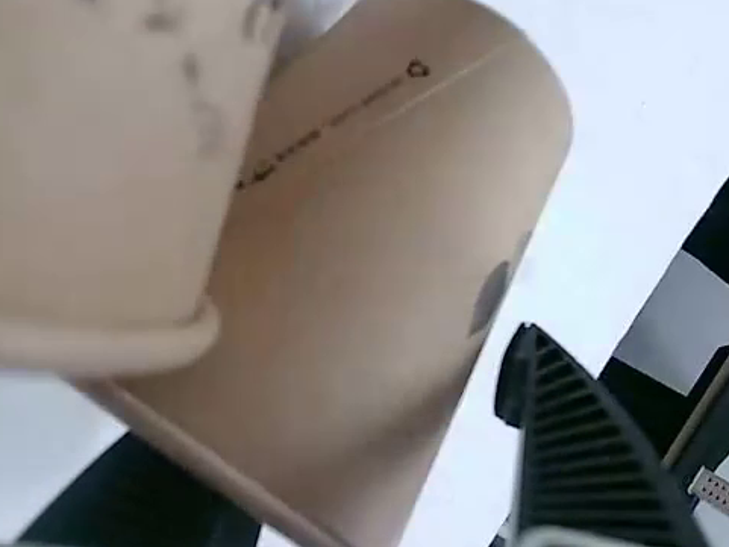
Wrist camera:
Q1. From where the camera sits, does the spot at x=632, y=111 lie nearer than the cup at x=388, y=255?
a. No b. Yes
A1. a

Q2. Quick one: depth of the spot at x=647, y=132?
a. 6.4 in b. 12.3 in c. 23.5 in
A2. b

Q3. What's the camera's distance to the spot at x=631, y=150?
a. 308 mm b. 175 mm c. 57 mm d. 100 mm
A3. a

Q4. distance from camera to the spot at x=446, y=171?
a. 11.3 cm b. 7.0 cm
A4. a

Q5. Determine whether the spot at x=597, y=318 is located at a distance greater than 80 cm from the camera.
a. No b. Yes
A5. a

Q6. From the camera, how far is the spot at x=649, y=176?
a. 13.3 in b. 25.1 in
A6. a

